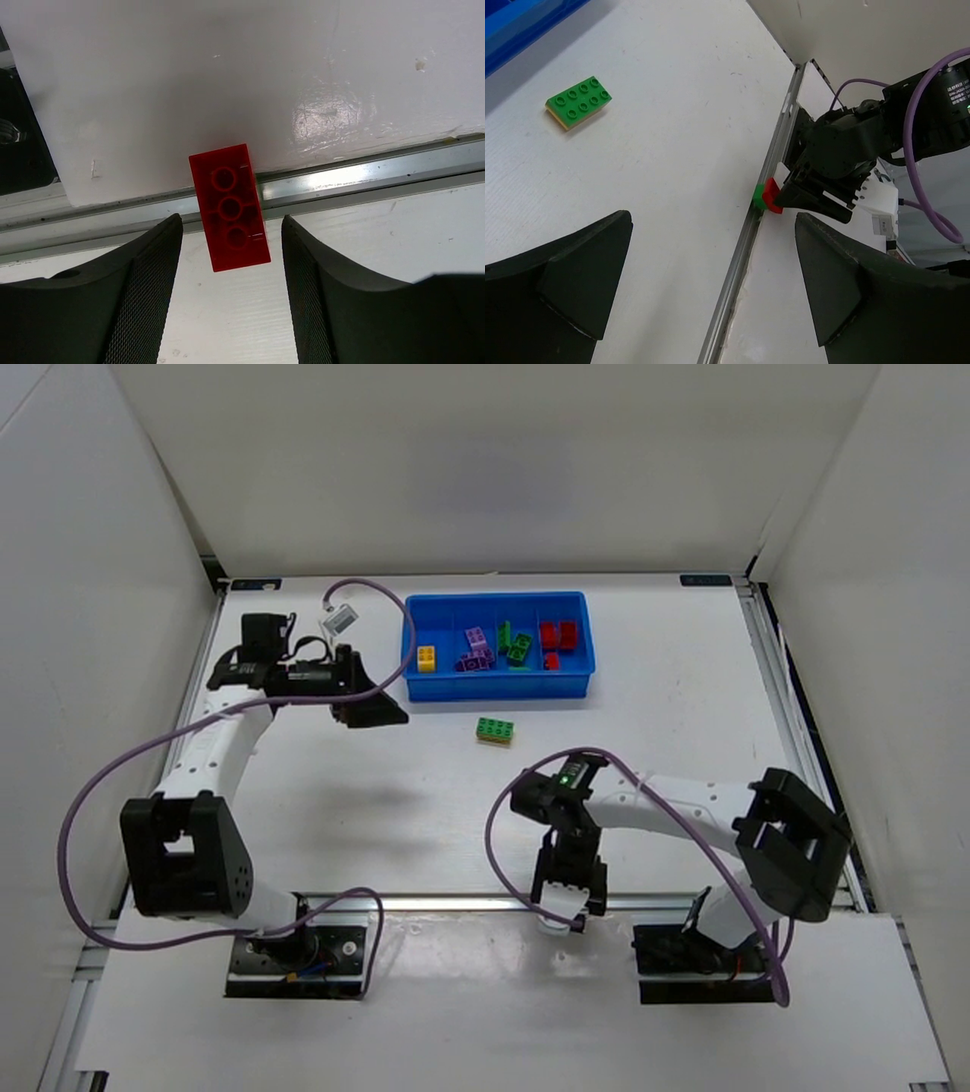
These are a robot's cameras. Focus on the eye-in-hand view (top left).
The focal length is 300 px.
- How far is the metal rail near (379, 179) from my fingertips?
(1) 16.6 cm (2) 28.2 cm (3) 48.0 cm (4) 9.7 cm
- 4
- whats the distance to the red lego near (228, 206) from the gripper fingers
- 1.0 cm
